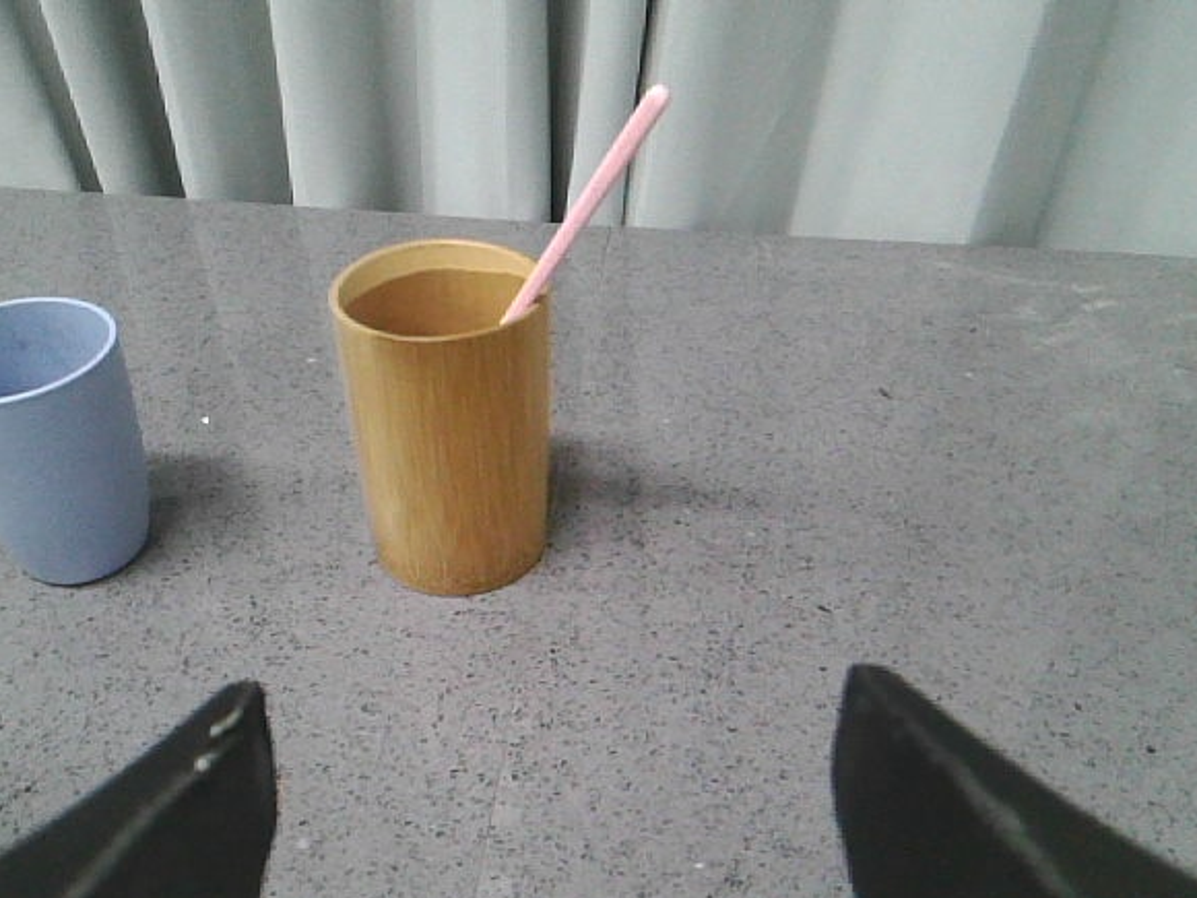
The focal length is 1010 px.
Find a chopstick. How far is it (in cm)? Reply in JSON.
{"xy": [589, 197], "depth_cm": 33.7}
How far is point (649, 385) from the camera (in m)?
0.564
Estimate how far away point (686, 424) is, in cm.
53.4
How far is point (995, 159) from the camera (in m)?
0.654
